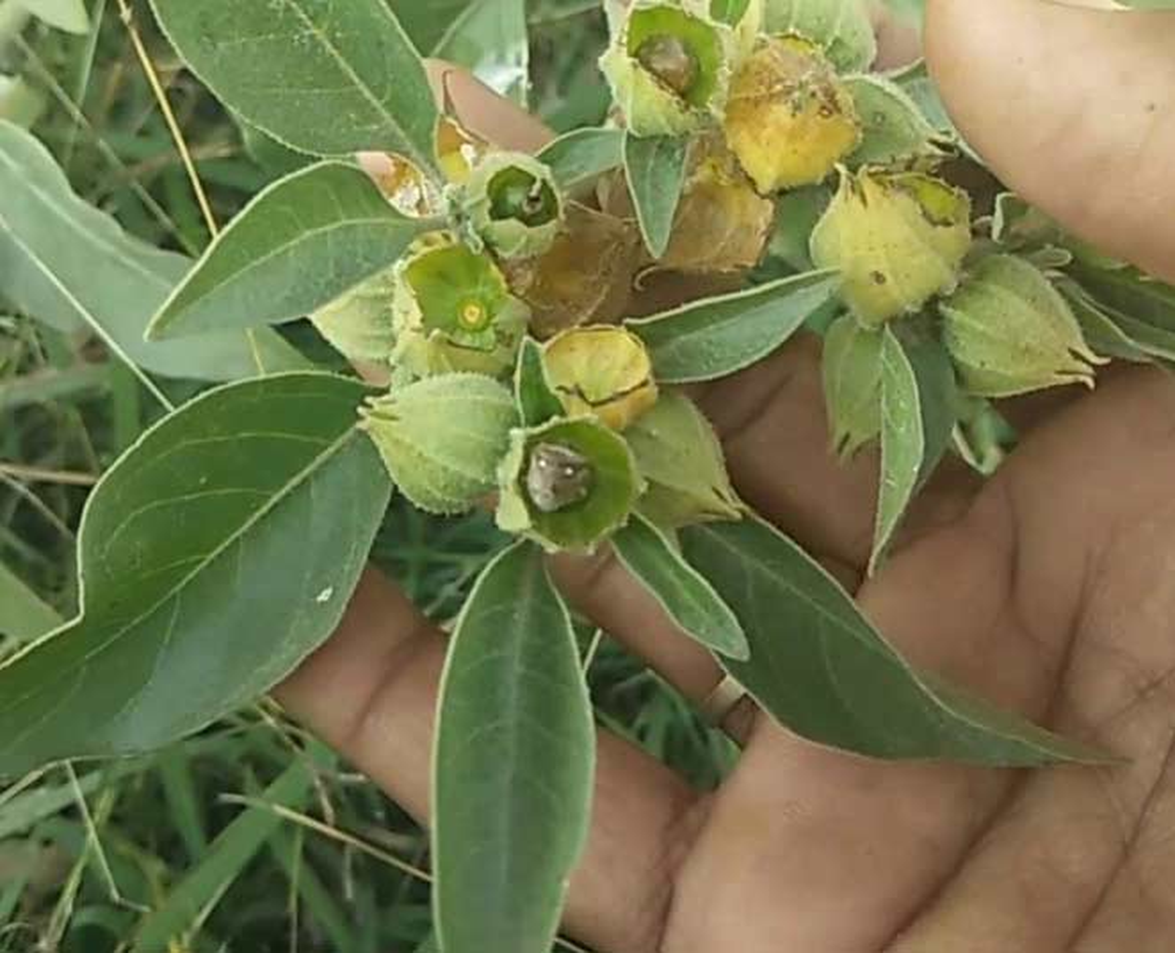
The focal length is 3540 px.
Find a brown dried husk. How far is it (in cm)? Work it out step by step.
Pixel: (579, 273)
Edges: (531, 319), (634, 223)
Size in the image = √((634 − 531)² + (319 − 223)²) = 141 px
Actual size ≈ 1.6 cm
Depth = focal length × actual size ÷ size in the image = 3540 × 1.6 ÷ 141 = 40.2 cm
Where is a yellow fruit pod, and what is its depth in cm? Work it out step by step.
Pixel: (892, 241)
Edges: (821, 268), (967, 196)
Size in the image = √((967 − 821)² + (268 − 196)²) = 163 px
Actual size ≈ 1.8 cm
Depth = focal length × actual size ÷ size in the image = 3540 × 1.8 ÷ 163 = 39.1 cm
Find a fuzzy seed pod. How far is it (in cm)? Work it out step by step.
Pixel: (1013, 332)
Edges: (958, 291), (1092, 385)
Size in the image = √((1092 − 958)² + (385 − 291)²) = 164 px
Actual size ≈ 1.8 cm
Depth = focal length × actual size ÷ size in the image = 3540 × 1.8 ÷ 164 = 38.9 cm
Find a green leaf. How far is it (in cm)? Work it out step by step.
Pixel: (846, 665)
Edges: (682, 540), (1102, 757)
Size in the image = √((1102 − 682)² + (757 − 540)²) = 473 px
Actual size ≈ 5.4 cm
Depth = focal length × actual size ÷ size in the image = 3540 × 5.4 ÷ 473 = 40.4 cm
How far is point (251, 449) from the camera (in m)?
0.40
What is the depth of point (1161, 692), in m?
0.45
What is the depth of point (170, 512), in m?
0.40
